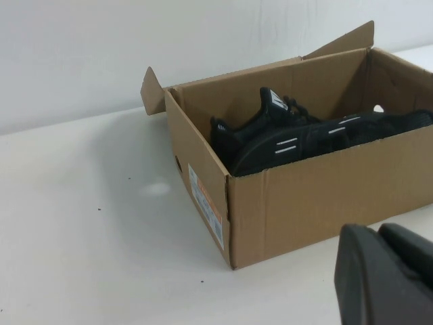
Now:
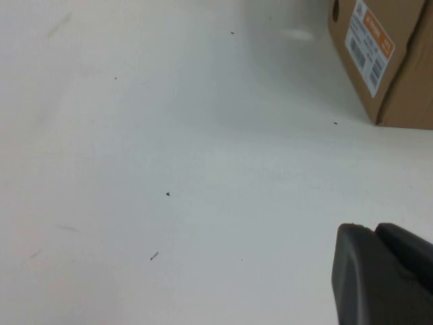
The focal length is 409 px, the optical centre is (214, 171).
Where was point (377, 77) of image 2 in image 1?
[220, 235]
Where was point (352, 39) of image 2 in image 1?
[196, 195]
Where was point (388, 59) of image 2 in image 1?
[221, 224]
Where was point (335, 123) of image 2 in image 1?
[202, 281]
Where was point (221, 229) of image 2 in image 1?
out of view
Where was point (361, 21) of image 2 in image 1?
[196, 184]
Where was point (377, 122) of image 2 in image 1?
[233, 268]
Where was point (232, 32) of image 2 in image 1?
[99, 209]
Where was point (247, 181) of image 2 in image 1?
out of view
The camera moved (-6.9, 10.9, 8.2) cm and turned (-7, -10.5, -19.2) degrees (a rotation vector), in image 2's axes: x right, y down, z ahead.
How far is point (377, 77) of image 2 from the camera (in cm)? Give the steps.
Match in image 1: (220, 235)
Lens distortion: small
Without the rotation = (220, 235) rotated by (7, 10.5, 19.2) degrees = (281, 197)
Parallax in y = 197 − 77 = 120 px
Pixels from centre = 197 − 171 = 26 px
Depth = (focal length × move down − pixels from centre × move ahead) / parallax = (409 × 10.9 − 26 × 8.2) / 120 = (4458.1 − 213.2) / 120 = 4244.9 / 120 = 35.4 cm
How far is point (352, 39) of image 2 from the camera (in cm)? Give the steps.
Match in image 1: (196, 195)
Lens distortion: small
Without the rotation = (196, 195) rotated by (7, 10.5, 19.2) degrees = (271, 151)
Parallax in y = 151 − 39 = 112 px
Pixels from centre = 151 − 171 = -20 px
Depth = (focal length × move down − pixels from centre × move ahead) / parallax = (409 × 10.9 − (-20) × 8.2) / 112 = (4458.1 − (-164)) / 112 = 4622.1 / 112 = 41.3 cm
